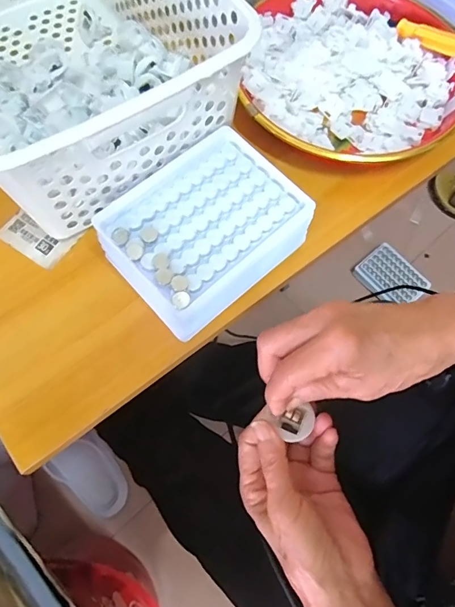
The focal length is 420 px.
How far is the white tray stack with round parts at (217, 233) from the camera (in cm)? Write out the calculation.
Edges: (131, 286), (274, 167)
True size ≈ 14.1 cm
Size in pixels = √((274 − 131)² + (286 − 167)²) = 186 px
Distance from the camera = focal length × true size ÷ size in pixels = 420 × 14.1 ÷ 186 = 31.8 cm
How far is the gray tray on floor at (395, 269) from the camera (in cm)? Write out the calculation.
Edges: (368, 253), (418, 299)
True size ≈ 13.9 cm
Size in pixels = √((418 − 368)² + (299 − 253)²) = 68 px
Distance from the camera = focal length × true size ÷ size in pixels = 420 × 13.9 ÷ 68 = 85.9 cm
